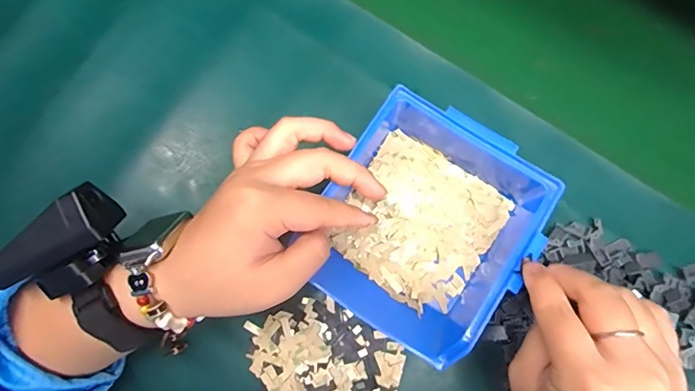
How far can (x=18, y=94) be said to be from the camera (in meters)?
0.367

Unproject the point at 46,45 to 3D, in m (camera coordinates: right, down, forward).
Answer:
(-0.245, -0.122, 0.372)

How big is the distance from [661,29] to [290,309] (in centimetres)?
36.8

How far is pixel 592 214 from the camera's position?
0.335 meters

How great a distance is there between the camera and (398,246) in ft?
1.072

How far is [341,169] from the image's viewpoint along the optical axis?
0.262 m

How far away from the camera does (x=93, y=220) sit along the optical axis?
0.243 meters

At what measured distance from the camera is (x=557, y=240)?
324 millimetres

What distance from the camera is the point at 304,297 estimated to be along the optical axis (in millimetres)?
327

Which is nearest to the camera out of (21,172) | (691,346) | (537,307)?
(537,307)

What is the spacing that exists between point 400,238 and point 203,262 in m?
0.142

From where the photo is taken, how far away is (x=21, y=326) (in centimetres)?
26.6

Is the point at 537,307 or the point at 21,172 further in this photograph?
the point at 21,172

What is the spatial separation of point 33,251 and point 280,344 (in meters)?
0.161

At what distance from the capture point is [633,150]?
35.3cm

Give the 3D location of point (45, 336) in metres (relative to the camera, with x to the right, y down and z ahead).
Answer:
(-0.181, 0.085, 0.274)

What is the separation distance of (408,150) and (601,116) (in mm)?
159

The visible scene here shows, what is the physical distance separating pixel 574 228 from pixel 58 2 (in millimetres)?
443

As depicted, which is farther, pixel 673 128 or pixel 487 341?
pixel 673 128

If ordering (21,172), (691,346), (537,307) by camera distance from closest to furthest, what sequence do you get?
(537,307) → (691,346) → (21,172)

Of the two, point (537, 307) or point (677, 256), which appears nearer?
point (537, 307)

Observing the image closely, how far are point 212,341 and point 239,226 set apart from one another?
137 mm

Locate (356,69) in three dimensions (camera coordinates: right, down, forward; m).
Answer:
(0.007, -0.099, 0.360)
